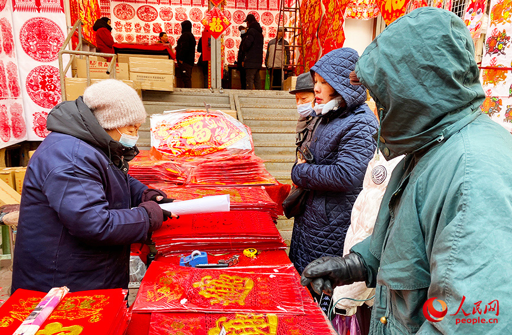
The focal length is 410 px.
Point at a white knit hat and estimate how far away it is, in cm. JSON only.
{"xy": [114, 104], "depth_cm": 151.8}
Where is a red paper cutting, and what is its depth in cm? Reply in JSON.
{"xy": [217, 290], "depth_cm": 134.0}
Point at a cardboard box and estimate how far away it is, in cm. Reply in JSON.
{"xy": [81, 85], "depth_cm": 409.2}
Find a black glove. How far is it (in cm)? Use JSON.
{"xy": [333, 272], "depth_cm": 122.9}
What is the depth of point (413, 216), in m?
0.958
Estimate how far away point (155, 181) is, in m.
2.240
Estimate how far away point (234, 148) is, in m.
2.536
